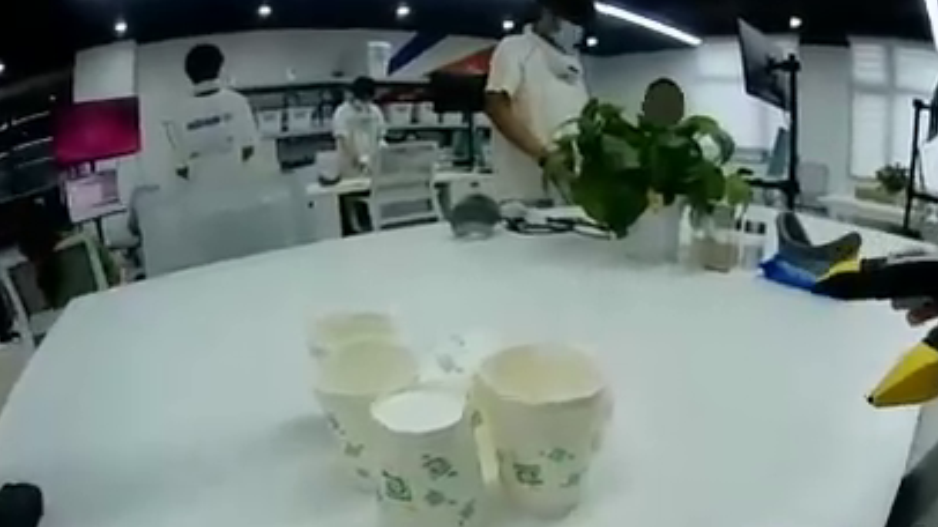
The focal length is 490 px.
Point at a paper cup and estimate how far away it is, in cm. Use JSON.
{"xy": [336, 329], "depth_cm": 37.2}
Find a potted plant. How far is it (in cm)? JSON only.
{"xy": [631, 172], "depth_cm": 79.2}
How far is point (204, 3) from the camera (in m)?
3.321
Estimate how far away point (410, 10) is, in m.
4.810
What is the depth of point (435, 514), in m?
0.246
